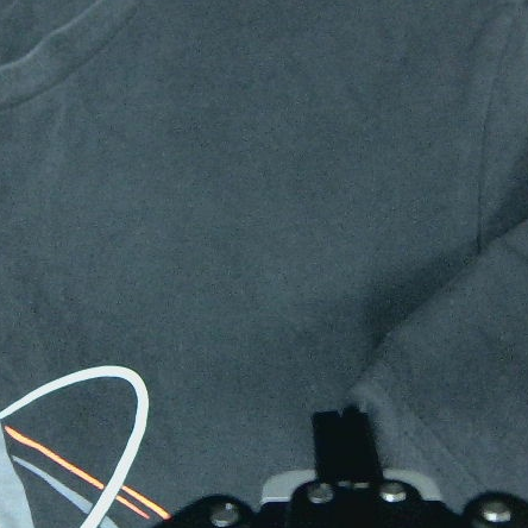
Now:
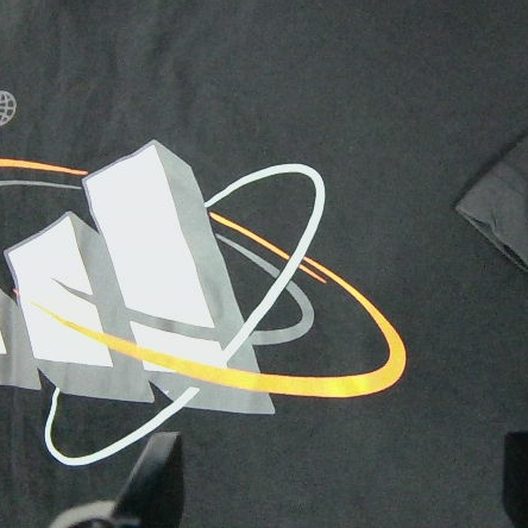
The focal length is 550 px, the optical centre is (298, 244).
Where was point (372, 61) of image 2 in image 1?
[206, 235]
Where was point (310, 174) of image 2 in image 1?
[131, 378]
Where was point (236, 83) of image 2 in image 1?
[38, 259]
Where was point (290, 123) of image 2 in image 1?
[106, 312]
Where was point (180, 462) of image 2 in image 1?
out of view
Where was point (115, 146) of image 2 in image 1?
out of view
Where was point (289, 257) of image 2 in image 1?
[104, 486]
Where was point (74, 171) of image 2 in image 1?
out of view
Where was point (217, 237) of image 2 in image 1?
[13, 459]
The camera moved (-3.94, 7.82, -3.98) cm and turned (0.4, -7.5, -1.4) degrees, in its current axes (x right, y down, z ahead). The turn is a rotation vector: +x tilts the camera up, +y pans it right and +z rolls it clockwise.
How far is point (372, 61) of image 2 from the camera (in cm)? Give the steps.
In image 1: (206, 235)
Lens distortion: small
With the camera's turn undone = (206, 235) rotated by (-0.4, 7.5, 1.4) degrees = (279, 238)
Shift in y = 238 − 61 = 177 px
Pixels from centre = 238 − 244 = -6 px
Depth = (focal length × move down − pixels from centre × move ahead) ÷ shift = (550 × 7.82 − (-6) × (-3.98)) ÷ 177 = (4301 − 23.88) ÷ 177 = 4277.12 ÷ 177 = 24.2 cm
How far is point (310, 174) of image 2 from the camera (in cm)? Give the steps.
In image 1: (131, 378)
Lens distortion: small
With the camera's turn undone = (131, 378) rotated by (-0.4, 7.5, 1.4) degrees = (204, 375)
Shift in y = 375 − 174 = 201 px
Pixels from centre = 375 − 244 = 131 px
Depth = (focal length × move down − pixels from centre × move ahead) ÷ shift = (550 × 7.82 − 131 × (-3.98)) ÷ 201 = (4301 − (-521.38)) ÷ 201 = 4822.38 ÷ 201 = 24.0 cm
